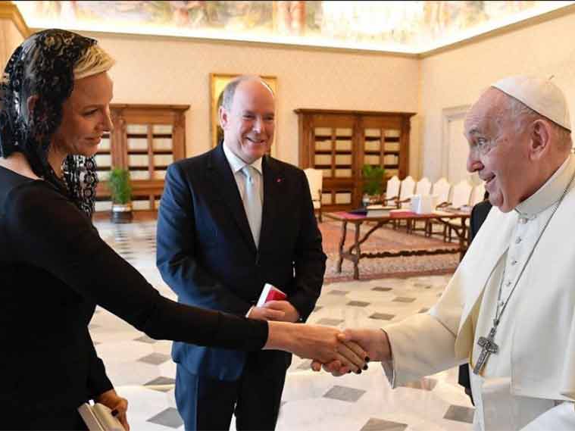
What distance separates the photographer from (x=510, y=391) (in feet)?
4.98

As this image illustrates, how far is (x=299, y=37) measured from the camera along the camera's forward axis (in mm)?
13921

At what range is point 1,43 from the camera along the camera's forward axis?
9.92 metres

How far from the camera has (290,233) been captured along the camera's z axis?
213 cm

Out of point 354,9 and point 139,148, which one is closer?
point 354,9

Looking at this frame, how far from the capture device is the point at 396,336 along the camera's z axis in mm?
1819

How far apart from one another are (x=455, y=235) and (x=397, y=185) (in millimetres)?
2232

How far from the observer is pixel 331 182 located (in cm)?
1403

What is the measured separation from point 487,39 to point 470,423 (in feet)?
35.4

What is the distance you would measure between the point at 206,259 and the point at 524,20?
35.8ft

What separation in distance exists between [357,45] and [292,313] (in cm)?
1331

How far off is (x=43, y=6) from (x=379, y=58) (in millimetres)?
7845

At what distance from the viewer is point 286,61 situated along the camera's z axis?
45.3 feet

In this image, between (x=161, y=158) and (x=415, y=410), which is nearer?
(x=415, y=410)

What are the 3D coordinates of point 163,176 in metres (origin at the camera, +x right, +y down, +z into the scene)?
(-2.85, -0.91, 13.16)

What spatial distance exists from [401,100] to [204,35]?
5.30 meters

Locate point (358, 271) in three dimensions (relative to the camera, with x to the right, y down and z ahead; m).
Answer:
(0.93, 0.73, 7.24)

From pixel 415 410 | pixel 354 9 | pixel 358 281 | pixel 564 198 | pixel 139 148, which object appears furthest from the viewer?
pixel 139 148

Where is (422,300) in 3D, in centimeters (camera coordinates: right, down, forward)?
(147, 93, 603)

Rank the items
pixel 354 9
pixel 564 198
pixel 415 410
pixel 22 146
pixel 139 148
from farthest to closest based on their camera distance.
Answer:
1. pixel 139 148
2. pixel 354 9
3. pixel 415 410
4. pixel 564 198
5. pixel 22 146

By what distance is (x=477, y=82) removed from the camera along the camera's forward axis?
12415mm

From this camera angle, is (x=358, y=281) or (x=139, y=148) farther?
(x=139, y=148)

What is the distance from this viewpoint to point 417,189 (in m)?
11.5
